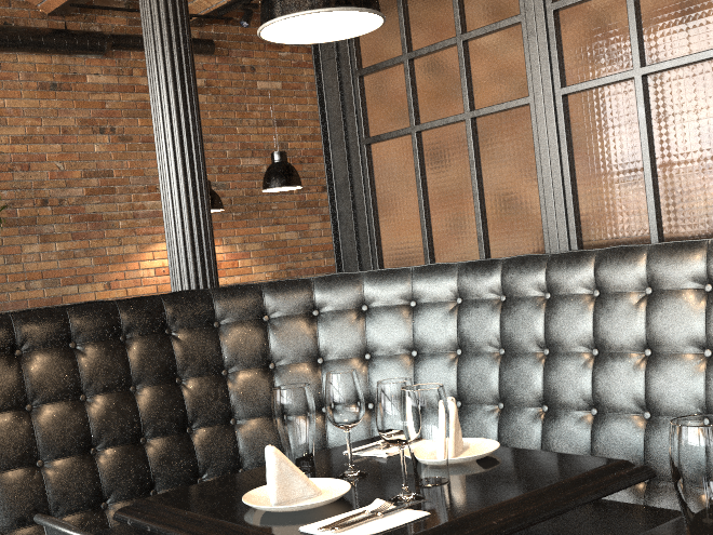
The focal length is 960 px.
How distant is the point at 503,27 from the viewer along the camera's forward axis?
11.8 ft

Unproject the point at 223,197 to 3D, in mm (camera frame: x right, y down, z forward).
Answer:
(-1219, -641, 8728)

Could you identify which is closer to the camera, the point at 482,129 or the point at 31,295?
the point at 482,129

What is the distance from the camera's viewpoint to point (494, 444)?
2.33 m

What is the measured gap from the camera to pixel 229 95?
8852 mm

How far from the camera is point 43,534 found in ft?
9.36

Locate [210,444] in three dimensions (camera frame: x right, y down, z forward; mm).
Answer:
(-501, 607, 3261)

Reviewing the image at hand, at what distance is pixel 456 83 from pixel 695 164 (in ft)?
3.57

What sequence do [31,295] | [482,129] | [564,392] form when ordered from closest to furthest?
1. [564,392]
2. [482,129]
3. [31,295]

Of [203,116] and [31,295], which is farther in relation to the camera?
[203,116]

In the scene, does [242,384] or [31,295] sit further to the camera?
[31,295]

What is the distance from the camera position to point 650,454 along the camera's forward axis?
8.67 ft

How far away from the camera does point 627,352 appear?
274 centimetres

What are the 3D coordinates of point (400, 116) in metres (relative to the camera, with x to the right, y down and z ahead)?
(0.19, -0.64, 4.09)

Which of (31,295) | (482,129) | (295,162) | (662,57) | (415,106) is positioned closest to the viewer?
(662,57)

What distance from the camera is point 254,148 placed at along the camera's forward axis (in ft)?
29.4

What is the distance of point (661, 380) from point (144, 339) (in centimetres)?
166

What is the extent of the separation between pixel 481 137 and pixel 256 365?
1.25 metres

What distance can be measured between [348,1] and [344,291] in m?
1.54

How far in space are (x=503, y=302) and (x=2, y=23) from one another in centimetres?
582

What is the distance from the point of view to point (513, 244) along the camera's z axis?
368 centimetres

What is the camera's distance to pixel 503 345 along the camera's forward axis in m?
3.11

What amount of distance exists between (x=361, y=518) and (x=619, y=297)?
1299mm
